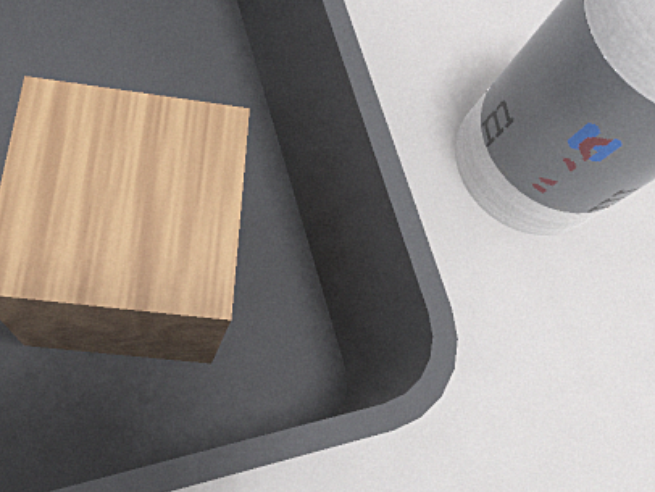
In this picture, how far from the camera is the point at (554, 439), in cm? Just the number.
15.9

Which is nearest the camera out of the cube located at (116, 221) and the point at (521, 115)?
cube located at (116, 221)

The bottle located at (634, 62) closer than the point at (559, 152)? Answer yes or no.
Yes.

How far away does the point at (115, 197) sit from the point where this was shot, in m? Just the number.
0.108

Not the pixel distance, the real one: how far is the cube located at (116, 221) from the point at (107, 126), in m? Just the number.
0.018

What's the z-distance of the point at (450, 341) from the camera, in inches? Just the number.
4.1

